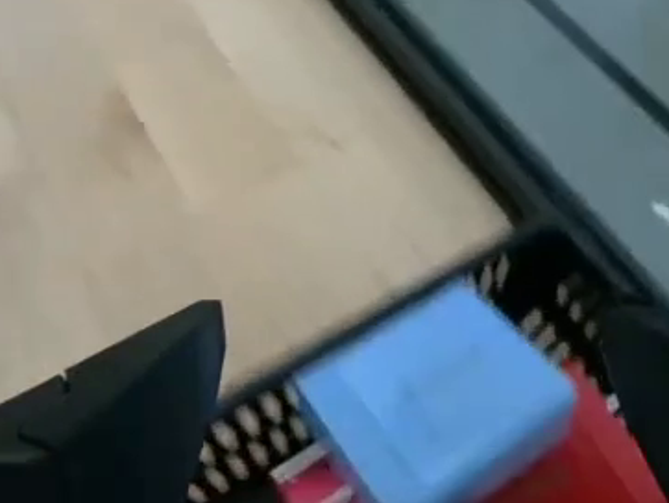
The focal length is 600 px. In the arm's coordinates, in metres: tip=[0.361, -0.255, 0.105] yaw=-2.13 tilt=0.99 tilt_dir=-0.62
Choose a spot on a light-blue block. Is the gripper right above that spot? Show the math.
Light-blue block: pixel (435, 394)
Going straight down, the gripper lands at: (381, 399)
Offset right in the picture ≈ 0.012 m
Offset up in the picture ≈ 0.002 m
Picture right, in the arm's axes = (cos(yaw), sin(yaw)) = (cos(-2.13), sin(-2.13)) = (-0.531, -0.848)
Picture up, in the arm's axes = (-sin(yaw), cos(yaw)) = (0.848, -0.531)
Move = offset right × picture right + offset up × picture up = 0.012 × (-0.531, -0.848) + 0.002 × (0.848, -0.531) = (-0.005, -0.011) m
Goal = tip + move = (0.361, -0.255) + (-0.005, -0.011) = (0.356, -0.266) m
Length of the move = √((-0.005)² + (-0.011)²) = 0.012 m
Lined up (within 0.02 m)? 0.012 < 0.02, so yes
